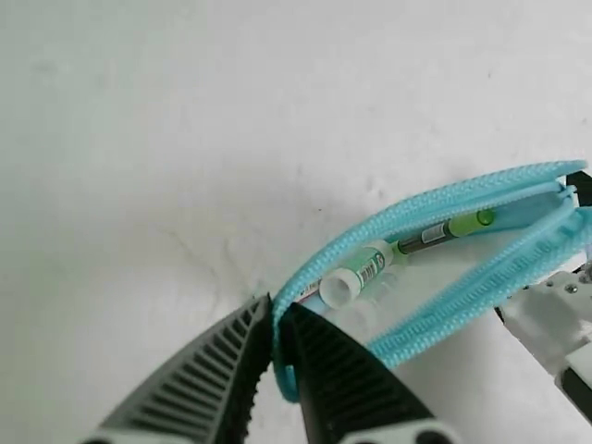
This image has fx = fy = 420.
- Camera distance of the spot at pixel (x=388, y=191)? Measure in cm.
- 32.5cm.
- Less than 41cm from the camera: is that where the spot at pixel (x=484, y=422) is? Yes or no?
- Yes.
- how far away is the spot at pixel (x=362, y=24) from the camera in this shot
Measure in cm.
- 36.0cm.
